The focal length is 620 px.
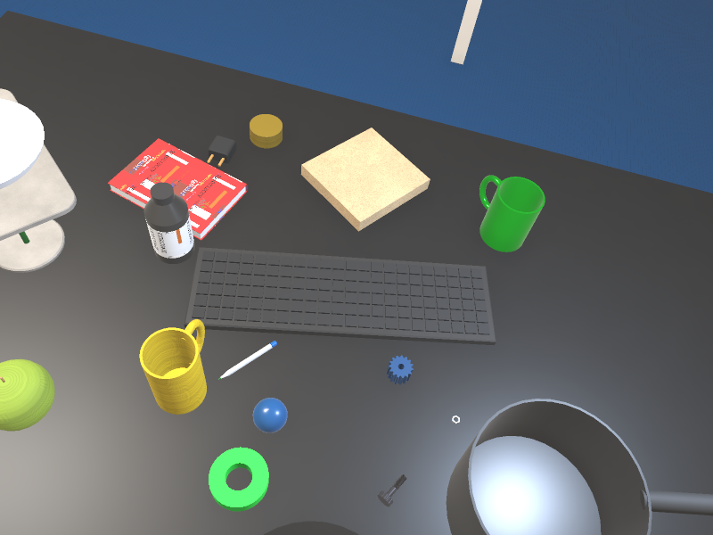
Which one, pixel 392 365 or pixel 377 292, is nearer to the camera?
pixel 392 365

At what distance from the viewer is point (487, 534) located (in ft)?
2.046

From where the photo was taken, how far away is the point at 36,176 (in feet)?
2.444

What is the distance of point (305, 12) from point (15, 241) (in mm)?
2025

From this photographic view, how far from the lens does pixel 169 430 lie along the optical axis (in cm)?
76.2

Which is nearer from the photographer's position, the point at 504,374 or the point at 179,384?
the point at 179,384

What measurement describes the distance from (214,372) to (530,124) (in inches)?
74.56

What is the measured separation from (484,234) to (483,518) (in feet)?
1.413

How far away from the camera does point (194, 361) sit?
2.302 ft

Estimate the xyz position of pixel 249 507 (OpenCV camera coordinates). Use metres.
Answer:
(-0.125, 0.280, 0.716)

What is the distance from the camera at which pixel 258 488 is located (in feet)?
2.352

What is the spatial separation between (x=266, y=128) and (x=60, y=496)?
62.6cm

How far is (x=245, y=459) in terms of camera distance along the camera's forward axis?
73.4 cm

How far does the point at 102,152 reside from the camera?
1005 millimetres

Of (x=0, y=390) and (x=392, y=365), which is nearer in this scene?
(x=0, y=390)

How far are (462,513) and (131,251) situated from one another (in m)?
0.581

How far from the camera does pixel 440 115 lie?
7.640 ft

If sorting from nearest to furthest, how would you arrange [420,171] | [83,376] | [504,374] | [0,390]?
1. [0,390]
2. [83,376]
3. [504,374]
4. [420,171]

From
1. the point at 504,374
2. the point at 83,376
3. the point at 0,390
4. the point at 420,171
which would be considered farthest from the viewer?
the point at 420,171

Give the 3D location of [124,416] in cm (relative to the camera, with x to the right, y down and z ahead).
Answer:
(-28.9, 18.6, 76.6)

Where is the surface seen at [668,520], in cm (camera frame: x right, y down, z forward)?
(39.0, 31.5, 76.7)

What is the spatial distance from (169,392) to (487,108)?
196.9 cm

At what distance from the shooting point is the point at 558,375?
86.5cm
